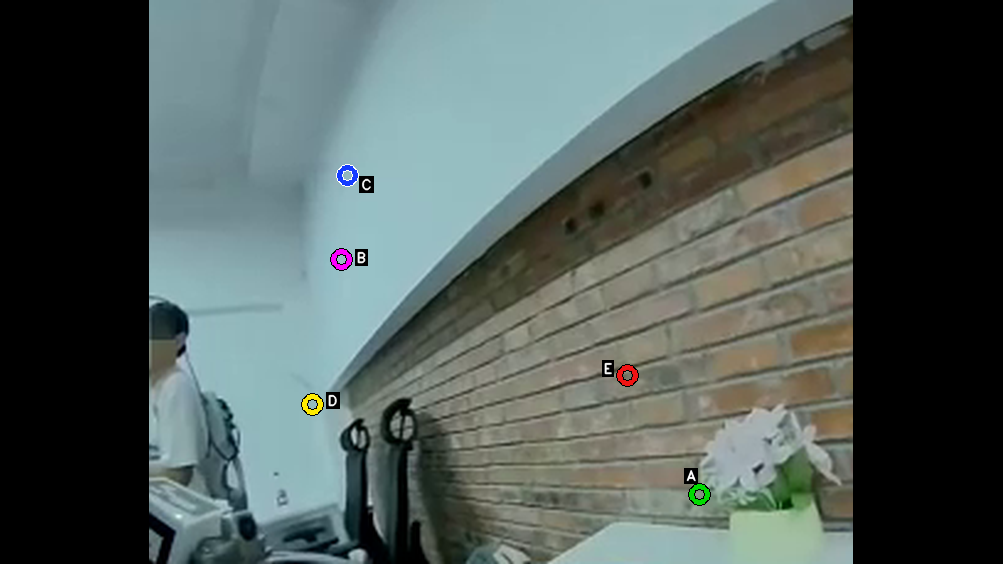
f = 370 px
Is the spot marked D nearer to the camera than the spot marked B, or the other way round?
The spot marked B.

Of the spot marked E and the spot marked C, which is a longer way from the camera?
The spot marked C is the farther one.

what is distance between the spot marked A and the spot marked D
Straight line: 249 cm.

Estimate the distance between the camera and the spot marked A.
It's roughly 50 cm from the lens.

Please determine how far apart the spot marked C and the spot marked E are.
I get 172 cm.

